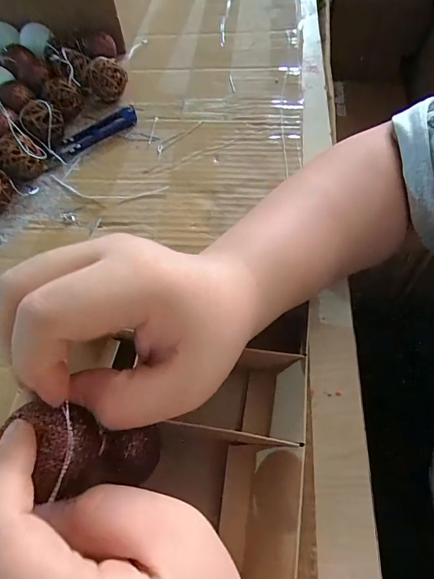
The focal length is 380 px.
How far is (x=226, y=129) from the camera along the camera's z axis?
37.6cm

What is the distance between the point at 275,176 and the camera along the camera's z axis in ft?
1.14

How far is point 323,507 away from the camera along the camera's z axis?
22.6cm

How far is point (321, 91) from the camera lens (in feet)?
1.33

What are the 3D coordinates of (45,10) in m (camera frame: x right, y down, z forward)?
(-0.190, -0.310, 0.424)

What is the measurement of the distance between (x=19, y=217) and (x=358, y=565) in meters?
0.36

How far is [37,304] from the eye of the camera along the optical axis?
0.390 feet

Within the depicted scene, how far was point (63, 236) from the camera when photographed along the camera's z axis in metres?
0.33

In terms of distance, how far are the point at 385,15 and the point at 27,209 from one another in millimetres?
680

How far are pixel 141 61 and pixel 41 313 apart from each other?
417 mm

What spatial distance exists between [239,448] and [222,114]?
1.035ft

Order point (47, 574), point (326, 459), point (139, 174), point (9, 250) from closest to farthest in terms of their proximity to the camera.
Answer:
point (47, 574) < point (326, 459) < point (9, 250) < point (139, 174)

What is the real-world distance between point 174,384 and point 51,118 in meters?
0.32

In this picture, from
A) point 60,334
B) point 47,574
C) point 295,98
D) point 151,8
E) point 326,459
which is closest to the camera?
point 47,574

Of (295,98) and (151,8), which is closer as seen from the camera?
(295,98)

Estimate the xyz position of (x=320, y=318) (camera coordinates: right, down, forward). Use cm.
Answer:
(7.6, 2.1, 28.0)

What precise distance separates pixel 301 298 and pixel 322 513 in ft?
0.42

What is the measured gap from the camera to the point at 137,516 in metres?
0.12

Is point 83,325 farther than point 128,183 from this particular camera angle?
No

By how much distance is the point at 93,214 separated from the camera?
336 millimetres

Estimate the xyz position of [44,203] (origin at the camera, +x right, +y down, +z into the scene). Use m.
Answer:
(-0.155, -0.077, 0.343)

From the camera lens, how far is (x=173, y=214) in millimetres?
328

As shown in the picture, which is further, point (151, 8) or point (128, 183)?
point (151, 8)
